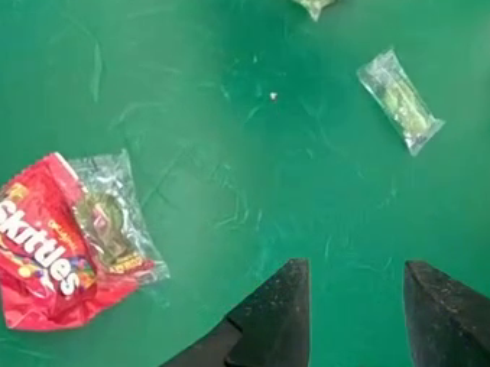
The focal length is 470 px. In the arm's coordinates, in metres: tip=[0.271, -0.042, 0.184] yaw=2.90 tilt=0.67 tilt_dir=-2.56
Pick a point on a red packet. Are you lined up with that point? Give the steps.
Red packet: pixel (31, 243)
Where the gripper would land if lowered straight down: (182, 266)
Offset right in the image ≈ -0.077 m
Offset up in the image ≈ 0.012 m
Image right, in the arm's axes = (cos(yaw), sin(yaw)) = (cos(2.90), sin(2.90)) = (-0.971, 0.239)
Image up, in the arm's axes = (-sin(yaw), cos(yaw)) = (-0.239, -0.971)
Move = offset right × image right + offset up × image up = -0.077 × (-0.971, 0.239) + 0.012 × (-0.239, -0.971) = (0.072, -0.030) m
Target = tip + move = (0.271, -0.042) + (0.072, -0.030) = (0.343, -0.072) m
Distance to move = √(0.072² + (-0.030)²) = 0.078 m
Lined up (within 0.02 m)? 0.078 ≥ 0.02, so no
